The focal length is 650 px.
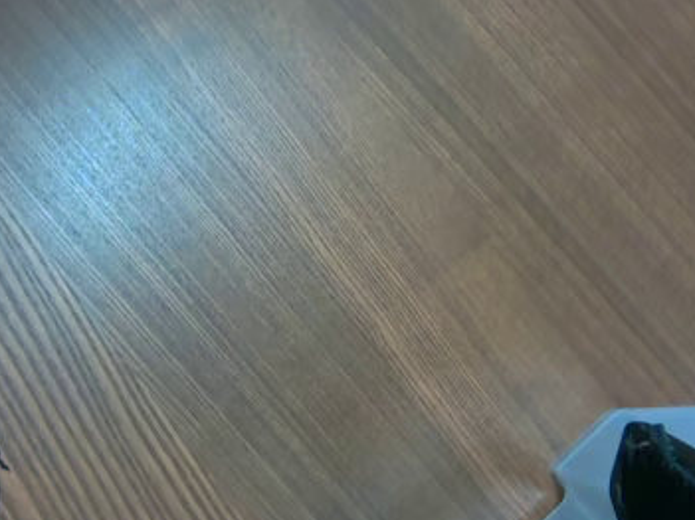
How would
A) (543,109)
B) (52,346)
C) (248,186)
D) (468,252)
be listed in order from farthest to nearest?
(543,109) → (468,252) → (248,186) → (52,346)

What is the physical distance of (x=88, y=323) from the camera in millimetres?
342

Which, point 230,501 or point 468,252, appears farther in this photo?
point 468,252

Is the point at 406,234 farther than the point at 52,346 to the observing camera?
Yes

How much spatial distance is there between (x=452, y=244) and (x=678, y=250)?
0.531ft

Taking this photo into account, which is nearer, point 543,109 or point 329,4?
point 329,4

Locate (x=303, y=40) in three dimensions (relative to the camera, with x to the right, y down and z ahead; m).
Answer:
(-0.028, -0.139, 0.399)

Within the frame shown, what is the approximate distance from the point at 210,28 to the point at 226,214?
4.65 inches

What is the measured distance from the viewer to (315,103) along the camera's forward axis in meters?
0.395

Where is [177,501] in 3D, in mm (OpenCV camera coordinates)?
(-90, 127, 340)

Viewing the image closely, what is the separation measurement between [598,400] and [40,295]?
0.335 m

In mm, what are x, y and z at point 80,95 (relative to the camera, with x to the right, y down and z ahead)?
(-155, -95, 359)

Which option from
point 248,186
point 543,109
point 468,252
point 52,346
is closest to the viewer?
point 52,346

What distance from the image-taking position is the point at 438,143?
41.1 centimetres

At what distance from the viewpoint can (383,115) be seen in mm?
404

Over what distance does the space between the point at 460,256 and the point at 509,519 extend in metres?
0.155

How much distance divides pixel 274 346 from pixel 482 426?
13.2 cm

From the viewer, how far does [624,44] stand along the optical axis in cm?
46.0

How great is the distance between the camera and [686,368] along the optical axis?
429 millimetres

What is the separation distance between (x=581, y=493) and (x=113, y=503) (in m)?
0.260

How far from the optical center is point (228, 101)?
38.1 cm

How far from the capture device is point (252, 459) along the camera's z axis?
353 millimetres

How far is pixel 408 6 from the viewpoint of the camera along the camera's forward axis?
1.385 feet
